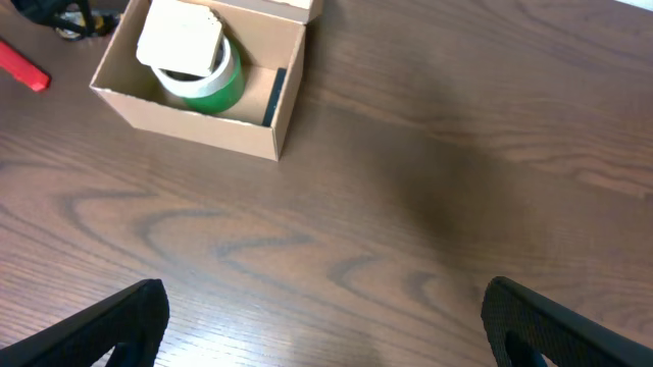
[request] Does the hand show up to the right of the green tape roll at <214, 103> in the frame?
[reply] yes
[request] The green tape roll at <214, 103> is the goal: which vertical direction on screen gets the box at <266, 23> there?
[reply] down
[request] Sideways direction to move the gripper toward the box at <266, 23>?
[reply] left
